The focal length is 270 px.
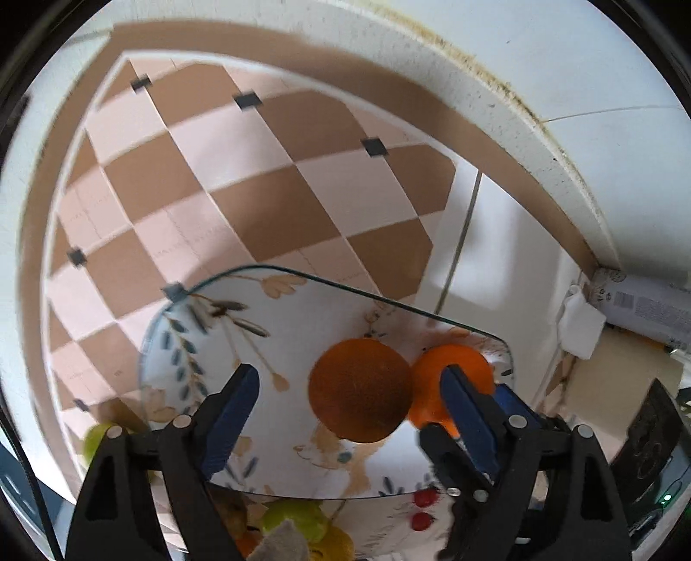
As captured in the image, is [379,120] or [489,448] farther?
[379,120]

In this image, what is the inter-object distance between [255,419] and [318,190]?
0.484 ft

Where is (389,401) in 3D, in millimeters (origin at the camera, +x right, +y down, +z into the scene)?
(19, 51, 117)

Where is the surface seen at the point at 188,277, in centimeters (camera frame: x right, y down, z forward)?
(-9.1, -0.9, 13.1)

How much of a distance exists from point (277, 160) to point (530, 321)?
0.268 metres

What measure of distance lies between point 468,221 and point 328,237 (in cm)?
10.7

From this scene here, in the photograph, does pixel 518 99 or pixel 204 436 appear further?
pixel 518 99

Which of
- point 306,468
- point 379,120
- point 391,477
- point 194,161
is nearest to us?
point 194,161

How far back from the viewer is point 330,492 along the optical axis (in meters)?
0.164

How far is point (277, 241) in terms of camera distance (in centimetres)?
14.3

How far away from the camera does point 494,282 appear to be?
0.197m

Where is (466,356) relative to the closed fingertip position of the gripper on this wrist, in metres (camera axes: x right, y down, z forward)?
(0.072, 0.003, 0.015)

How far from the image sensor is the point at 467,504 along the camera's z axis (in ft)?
0.263

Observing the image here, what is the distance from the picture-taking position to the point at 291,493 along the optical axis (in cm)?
15.2

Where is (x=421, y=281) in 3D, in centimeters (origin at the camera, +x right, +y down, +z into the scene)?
(5.0, -0.8, 17.5)

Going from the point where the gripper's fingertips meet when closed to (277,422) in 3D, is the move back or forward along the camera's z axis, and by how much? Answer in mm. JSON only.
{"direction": "forward", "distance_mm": 27}

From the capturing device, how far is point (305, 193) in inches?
5.56

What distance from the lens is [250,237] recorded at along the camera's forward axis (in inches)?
5.42

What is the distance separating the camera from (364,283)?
0.163m

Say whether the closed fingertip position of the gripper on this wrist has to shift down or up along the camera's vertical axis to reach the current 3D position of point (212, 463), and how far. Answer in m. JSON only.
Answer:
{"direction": "down", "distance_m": 0.019}

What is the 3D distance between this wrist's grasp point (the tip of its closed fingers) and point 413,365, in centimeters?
5.5

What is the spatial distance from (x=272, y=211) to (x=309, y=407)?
124 mm

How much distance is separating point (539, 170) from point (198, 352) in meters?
0.298

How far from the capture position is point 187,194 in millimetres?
121

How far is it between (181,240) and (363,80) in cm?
15.2

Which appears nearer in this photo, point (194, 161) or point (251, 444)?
point (194, 161)

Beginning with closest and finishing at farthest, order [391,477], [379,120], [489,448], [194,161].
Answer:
[489,448]
[194,161]
[379,120]
[391,477]
